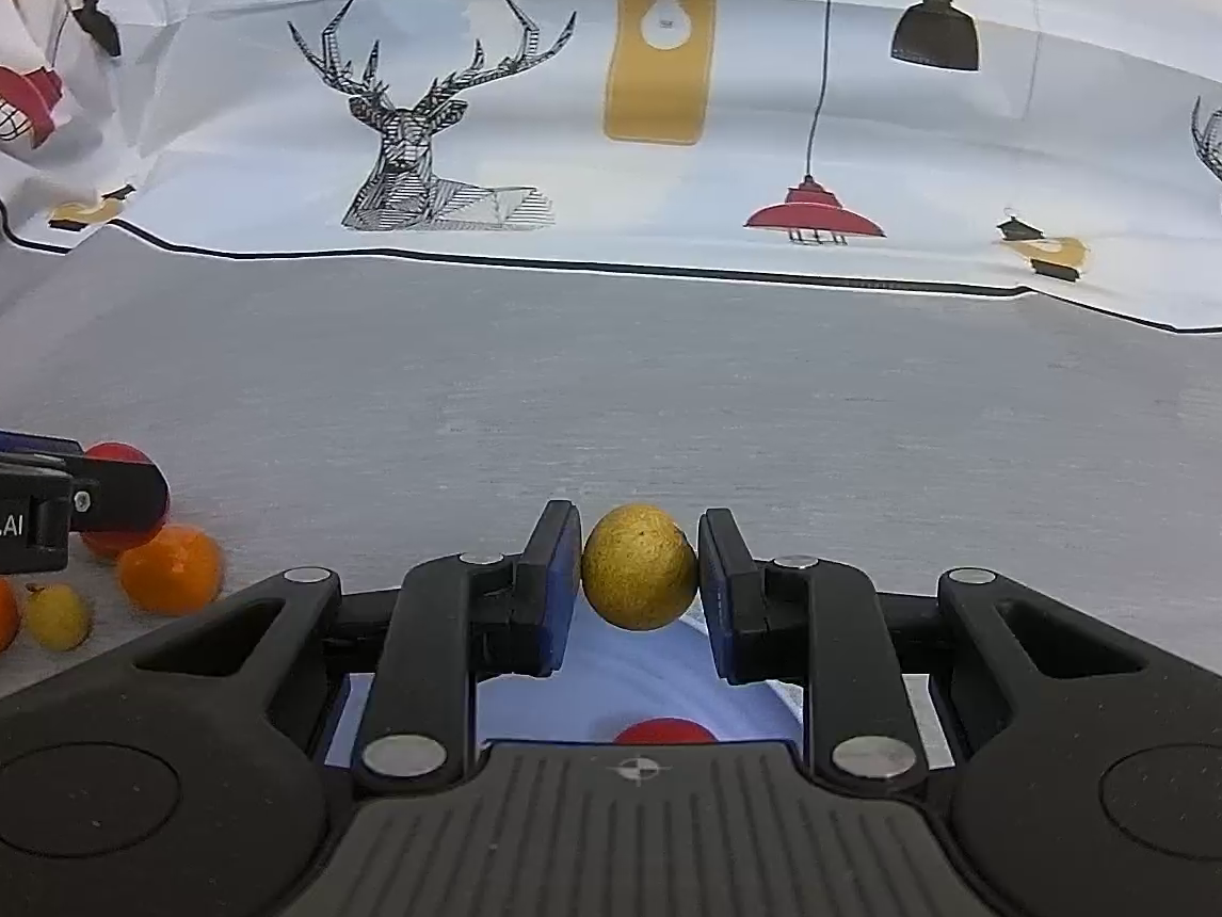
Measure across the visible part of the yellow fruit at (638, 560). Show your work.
Real size ≈ 2.3 cm
Opposite edges: (638, 503), (638, 630)
Apparent size = 630 - 503 = 127 px
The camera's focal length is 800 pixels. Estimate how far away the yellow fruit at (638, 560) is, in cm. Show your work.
Distance = focal length * real size / apparent size = 800 * 2.3 / 127 = 14.5 cm
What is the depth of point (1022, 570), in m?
0.288
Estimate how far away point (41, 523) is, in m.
0.116
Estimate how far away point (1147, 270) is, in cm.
43.6
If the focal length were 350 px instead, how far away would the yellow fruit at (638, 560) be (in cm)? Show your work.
Distance = focal length * real size / apparent size = 350 * 2.3 / 127 = 6.3 cm
